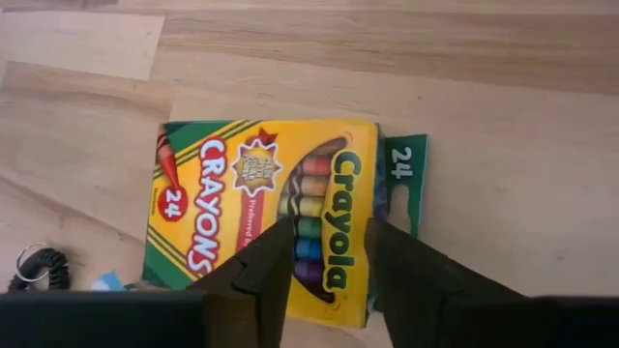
<question>The yellow crayon box near (246, 173) sideways from the fingers: how far?</question>
<answer>3 centimetres to the left, approximately.</answer>
<question>camera image wise should i go up or down to be aiming at the yellow crayon box near (246, 173)</question>
<answer>The answer is up.</answer>
